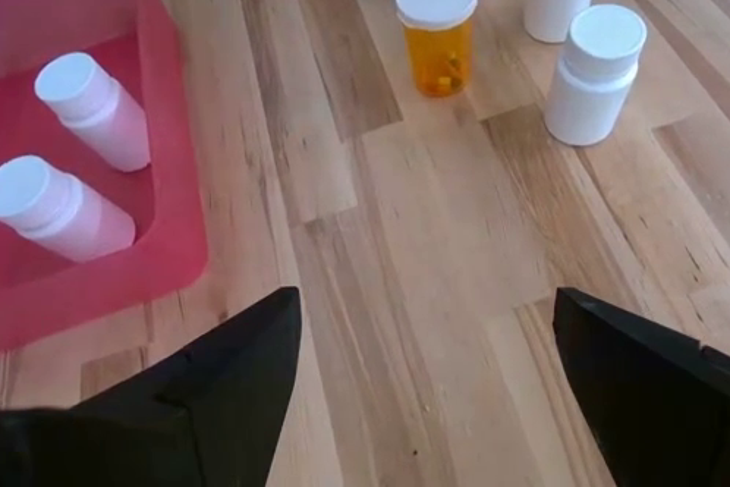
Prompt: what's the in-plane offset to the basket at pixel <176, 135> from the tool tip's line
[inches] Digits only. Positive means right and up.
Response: -5.7, 0.1

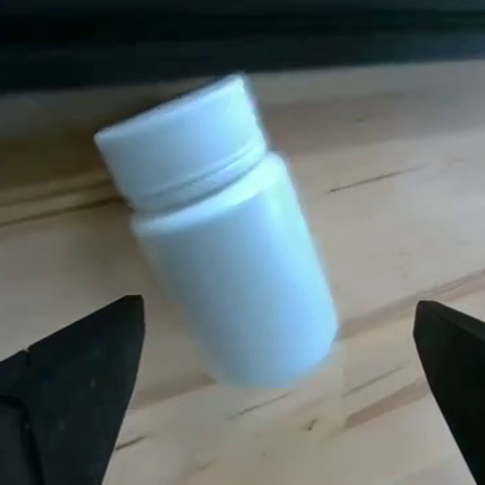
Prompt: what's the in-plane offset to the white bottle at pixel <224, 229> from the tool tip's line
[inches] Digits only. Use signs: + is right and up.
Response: -0.6, 1.1

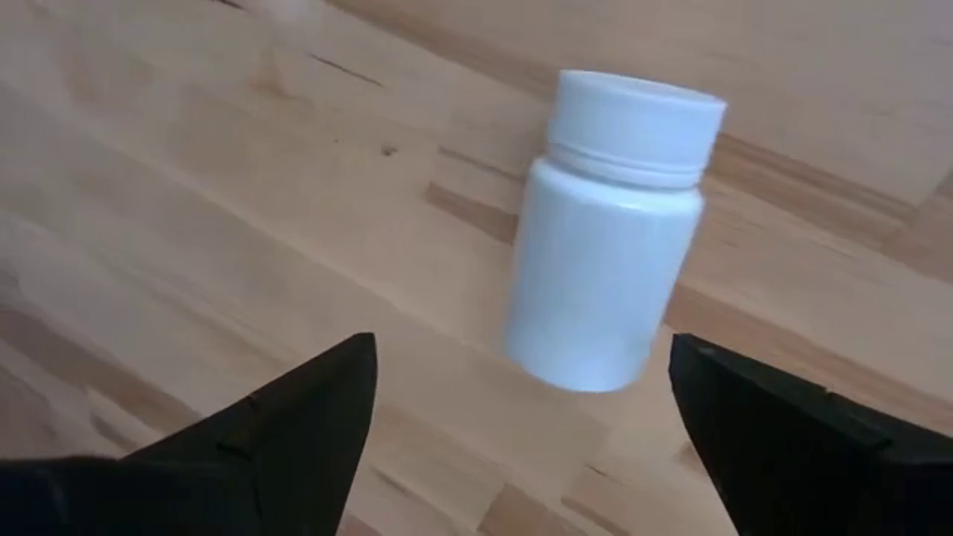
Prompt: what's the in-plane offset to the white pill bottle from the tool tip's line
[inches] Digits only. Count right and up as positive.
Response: 0.6, 1.1

